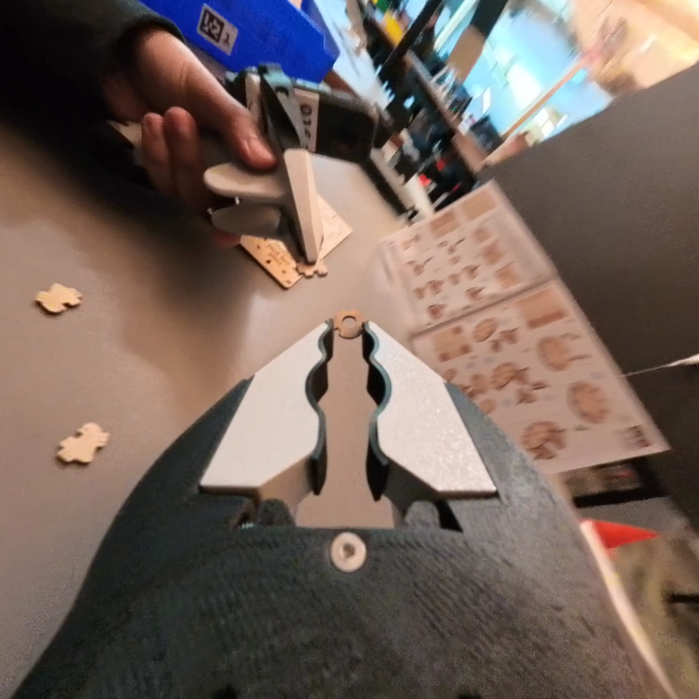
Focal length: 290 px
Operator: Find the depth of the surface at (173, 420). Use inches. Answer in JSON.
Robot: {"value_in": 6.3}
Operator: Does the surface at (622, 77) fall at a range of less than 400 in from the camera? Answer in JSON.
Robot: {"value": true}
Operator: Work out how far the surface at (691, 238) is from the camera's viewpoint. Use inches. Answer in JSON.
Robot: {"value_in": 11.5}
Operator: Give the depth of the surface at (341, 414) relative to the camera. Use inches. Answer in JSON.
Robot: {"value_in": 9.6}
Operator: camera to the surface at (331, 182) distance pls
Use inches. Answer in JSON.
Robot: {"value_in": 17.3}
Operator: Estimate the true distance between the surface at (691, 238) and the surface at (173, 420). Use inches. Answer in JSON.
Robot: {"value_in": 18.9}
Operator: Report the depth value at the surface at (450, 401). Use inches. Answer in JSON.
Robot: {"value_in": 3.4}
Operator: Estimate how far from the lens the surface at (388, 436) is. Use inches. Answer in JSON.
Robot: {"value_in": 3.0}
